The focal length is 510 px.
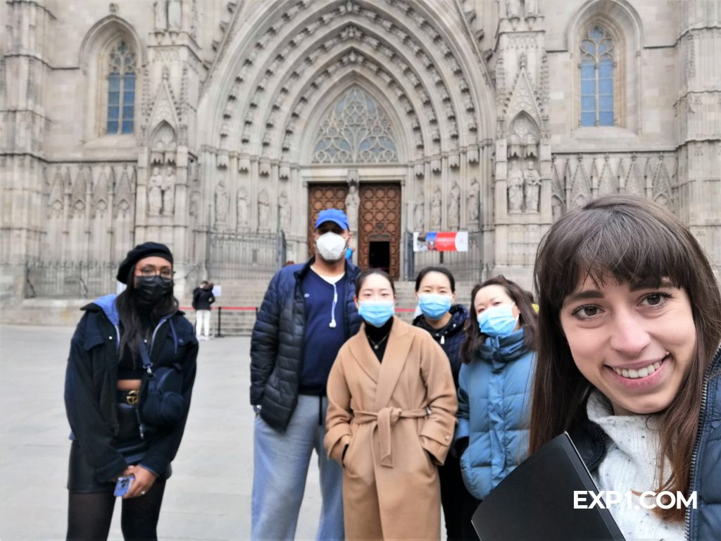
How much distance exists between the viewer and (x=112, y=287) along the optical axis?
57.4 feet

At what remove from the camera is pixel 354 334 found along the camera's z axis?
312 centimetres

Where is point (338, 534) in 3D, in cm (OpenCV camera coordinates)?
(-13, 155, 301)

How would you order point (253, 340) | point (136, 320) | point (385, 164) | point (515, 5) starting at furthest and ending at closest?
point (385, 164) > point (515, 5) > point (253, 340) > point (136, 320)

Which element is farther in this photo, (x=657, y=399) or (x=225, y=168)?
(x=225, y=168)

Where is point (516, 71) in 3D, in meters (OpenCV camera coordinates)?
(4.86, -6.19, 15.94)

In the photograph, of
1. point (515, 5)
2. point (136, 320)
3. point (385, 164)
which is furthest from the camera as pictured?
point (385, 164)

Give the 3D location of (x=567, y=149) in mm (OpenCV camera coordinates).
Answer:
(7090, -4143, 17562)

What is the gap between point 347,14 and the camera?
18.9 metres

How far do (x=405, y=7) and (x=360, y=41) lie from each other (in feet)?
6.84

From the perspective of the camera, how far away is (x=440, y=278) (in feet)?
11.3

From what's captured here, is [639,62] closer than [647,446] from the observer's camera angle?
No

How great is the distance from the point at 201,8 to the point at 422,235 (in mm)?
11190

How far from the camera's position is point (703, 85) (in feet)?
52.3

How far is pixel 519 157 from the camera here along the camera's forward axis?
52.5 ft

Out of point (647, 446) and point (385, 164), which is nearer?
point (647, 446)

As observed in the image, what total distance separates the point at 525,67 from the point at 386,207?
6982 mm

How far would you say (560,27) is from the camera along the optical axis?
17.7 m

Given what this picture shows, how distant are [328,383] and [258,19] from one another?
1819 cm

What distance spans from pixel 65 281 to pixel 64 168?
433 cm

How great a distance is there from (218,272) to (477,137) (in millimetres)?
10117

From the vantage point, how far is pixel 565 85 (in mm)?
17812

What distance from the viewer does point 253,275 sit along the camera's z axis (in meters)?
18.5
